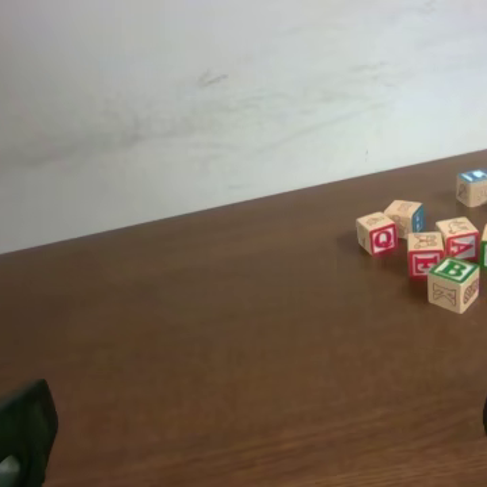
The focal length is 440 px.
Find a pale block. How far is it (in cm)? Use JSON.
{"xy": [453, 276], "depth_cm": 34.5}
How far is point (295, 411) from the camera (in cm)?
30.2
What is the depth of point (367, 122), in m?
0.585
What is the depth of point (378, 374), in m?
0.316
